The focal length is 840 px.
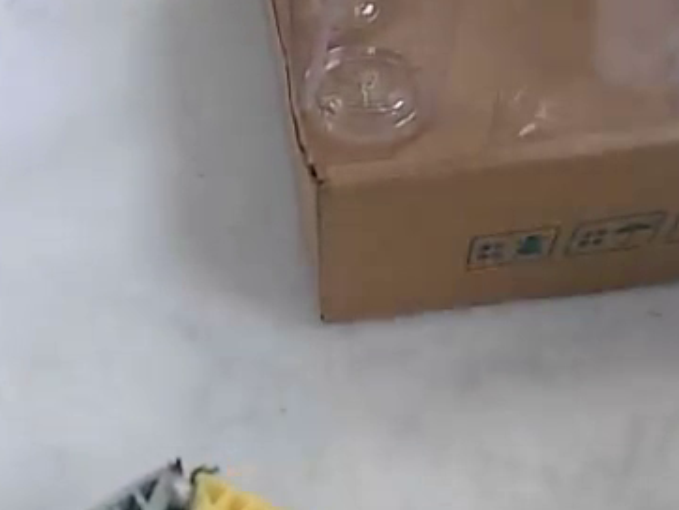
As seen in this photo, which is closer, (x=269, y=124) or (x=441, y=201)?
(x=441, y=201)

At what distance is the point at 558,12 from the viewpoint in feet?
1.047

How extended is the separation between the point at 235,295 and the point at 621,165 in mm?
109

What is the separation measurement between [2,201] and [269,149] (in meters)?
0.090

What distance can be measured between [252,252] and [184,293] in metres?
0.025

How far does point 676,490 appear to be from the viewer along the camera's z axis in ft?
0.720

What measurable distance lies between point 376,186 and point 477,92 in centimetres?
11.4

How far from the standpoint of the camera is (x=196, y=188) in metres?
0.273

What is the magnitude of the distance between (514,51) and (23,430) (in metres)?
0.210

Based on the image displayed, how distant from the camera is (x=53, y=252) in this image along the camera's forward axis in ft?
0.853

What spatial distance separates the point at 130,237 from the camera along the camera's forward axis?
0.863 feet

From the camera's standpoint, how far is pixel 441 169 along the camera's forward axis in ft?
0.676

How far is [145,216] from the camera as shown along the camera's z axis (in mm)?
267

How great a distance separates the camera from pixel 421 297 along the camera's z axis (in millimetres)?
245

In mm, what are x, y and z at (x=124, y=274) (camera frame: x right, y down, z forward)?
(-66, 6, 255)

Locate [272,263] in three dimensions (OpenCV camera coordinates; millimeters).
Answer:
(-20, 2, 258)

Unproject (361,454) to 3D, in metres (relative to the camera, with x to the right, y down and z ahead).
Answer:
(0.006, 0.053, 0.225)

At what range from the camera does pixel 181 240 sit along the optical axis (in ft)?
0.858

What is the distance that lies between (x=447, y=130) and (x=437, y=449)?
0.116m

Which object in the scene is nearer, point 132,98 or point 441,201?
point 441,201
